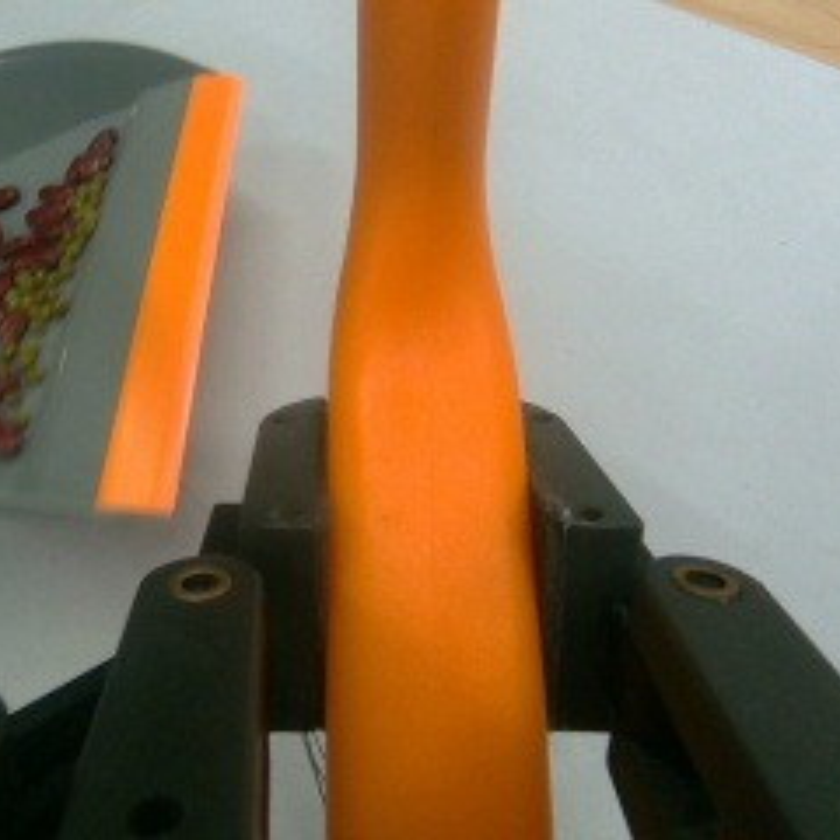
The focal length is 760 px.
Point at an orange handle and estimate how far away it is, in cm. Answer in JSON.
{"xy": [435, 705], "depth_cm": 7.3}
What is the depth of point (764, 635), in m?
0.06
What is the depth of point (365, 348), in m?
0.09
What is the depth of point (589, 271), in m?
0.26
